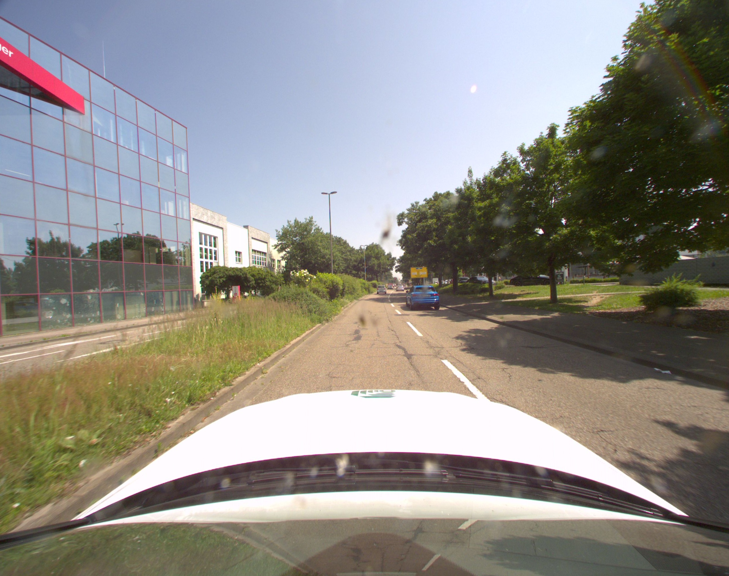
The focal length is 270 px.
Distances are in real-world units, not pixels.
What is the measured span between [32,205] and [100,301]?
682 cm

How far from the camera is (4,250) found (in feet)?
51.2

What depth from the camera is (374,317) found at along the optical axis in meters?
13.3

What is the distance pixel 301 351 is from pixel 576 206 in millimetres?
8982

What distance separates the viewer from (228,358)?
4508mm

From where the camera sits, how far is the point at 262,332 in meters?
6.70

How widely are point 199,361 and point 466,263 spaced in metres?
24.7

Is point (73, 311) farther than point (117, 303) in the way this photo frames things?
No

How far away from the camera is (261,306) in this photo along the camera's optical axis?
869 cm

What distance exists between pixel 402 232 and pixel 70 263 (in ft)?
92.8

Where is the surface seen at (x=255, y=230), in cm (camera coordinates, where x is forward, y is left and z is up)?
(5277, 2213, 1066)

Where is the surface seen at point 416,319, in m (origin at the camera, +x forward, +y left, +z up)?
(12.37, -2.11, -1.46)

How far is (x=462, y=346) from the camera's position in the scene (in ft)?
22.1

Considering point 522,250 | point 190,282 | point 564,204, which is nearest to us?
point 564,204

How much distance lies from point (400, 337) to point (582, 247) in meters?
11.2

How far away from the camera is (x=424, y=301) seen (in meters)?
16.1

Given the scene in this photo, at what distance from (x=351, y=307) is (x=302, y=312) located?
32.1 feet

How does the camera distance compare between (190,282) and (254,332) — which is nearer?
(254,332)

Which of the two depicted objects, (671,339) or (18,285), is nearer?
(671,339)

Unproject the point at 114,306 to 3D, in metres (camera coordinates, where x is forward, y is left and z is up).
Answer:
(20.98, 19.61, -1.54)

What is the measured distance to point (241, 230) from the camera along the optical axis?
4820 centimetres

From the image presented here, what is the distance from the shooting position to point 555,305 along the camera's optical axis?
1336 centimetres

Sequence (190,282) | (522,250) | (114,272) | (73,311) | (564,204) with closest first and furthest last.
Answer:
(564,204) < (522,250) < (73,311) < (114,272) < (190,282)
